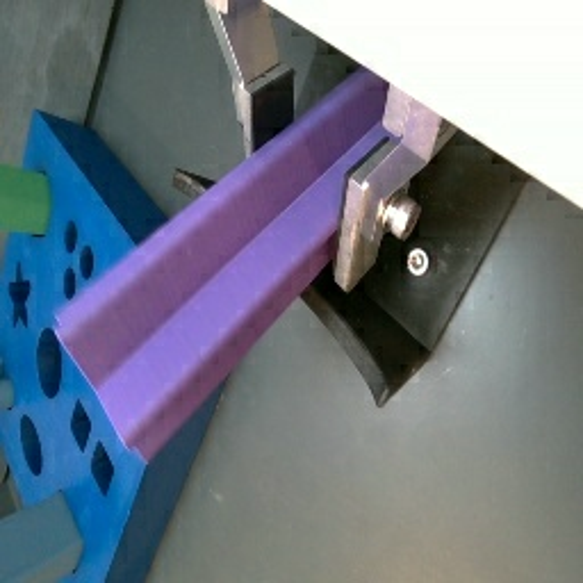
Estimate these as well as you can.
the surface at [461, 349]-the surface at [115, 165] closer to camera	The surface at [461, 349]
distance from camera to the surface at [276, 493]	229 millimetres
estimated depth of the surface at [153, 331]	114 millimetres
